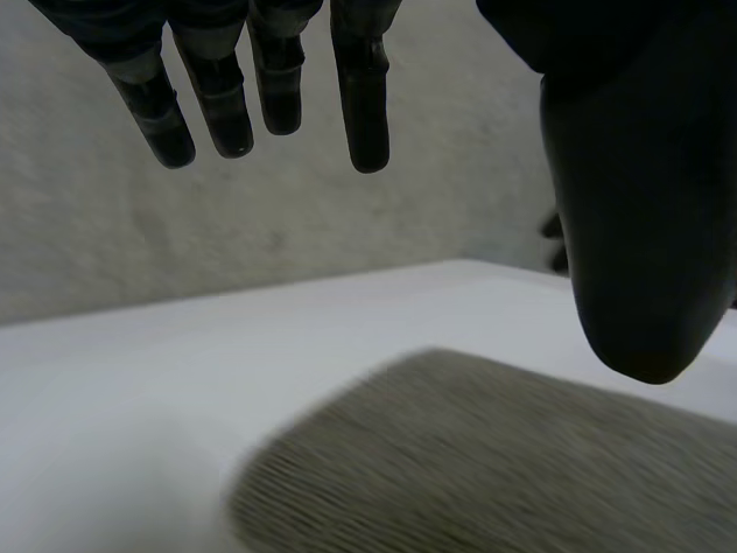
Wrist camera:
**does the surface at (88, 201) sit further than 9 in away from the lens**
yep

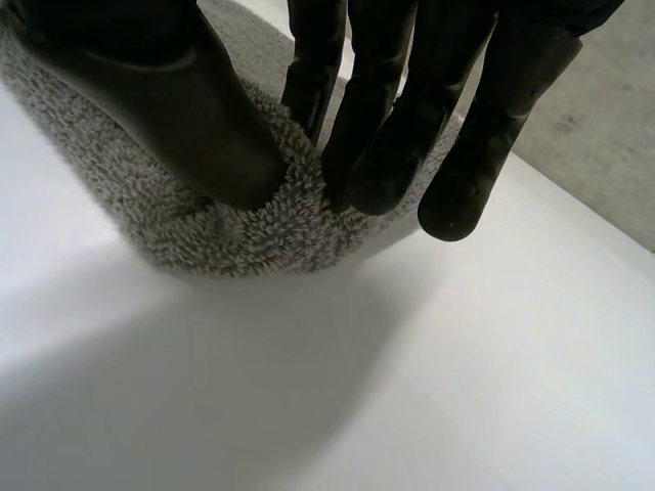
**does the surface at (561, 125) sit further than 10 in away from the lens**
yep

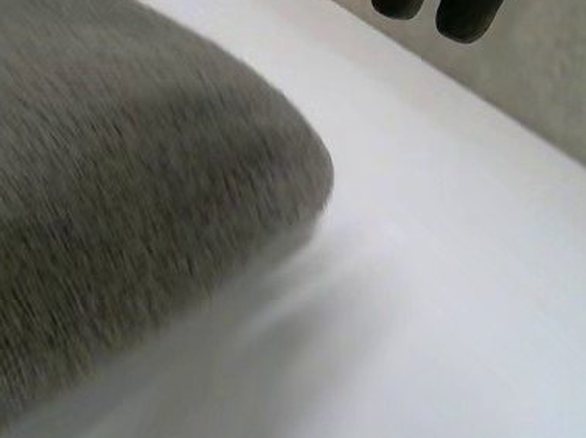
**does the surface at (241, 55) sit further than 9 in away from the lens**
yep

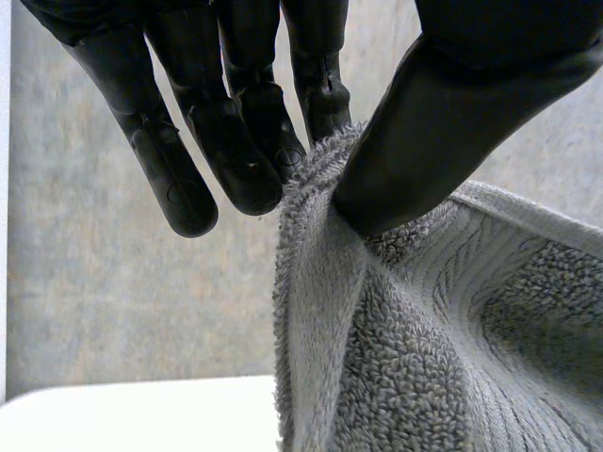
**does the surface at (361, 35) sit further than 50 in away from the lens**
nope

